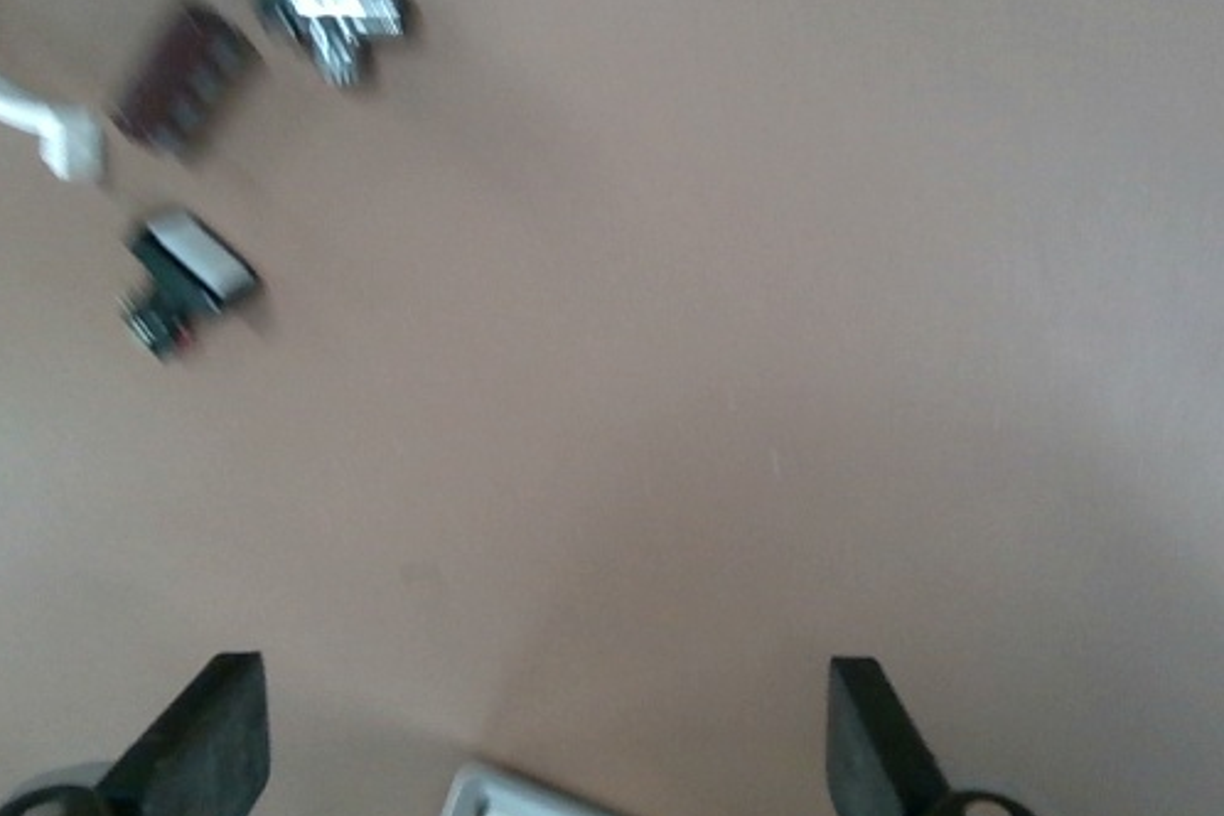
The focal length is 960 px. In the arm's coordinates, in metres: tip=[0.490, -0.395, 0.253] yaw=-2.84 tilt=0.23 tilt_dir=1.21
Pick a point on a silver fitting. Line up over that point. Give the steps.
Silver fitting: at (335, 13)
Spot straight below the gripper: (670, 330)
Offset right in the image: about -0.132 m
Offset up in the image: about 0.134 m
Image right, in the arm's axes = (cos(yaw), sin(yaw)) = (cos(-2.84), sin(-2.84)) = (-0.955, -0.297)
Image up, in the arm's axes = (-sin(yaw), cos(yaw)) = (0.297, -0.955)
Move = offset right * image right + offset up * image up = -0.132 * (-0.955, -0.297) + 0.134 * (0.297, -0.955) = (0.166, -0.089) m
Goal = tip + move = (0.490, -0.395) + (0.166, -0.089) = (0.656, -0.484) m
Length of the move = sqrt(0.166^2 + (-0.089)^2) = 0.188 m
Already lined up (within 0.02 m)? 0.188 >= 0.02, so no
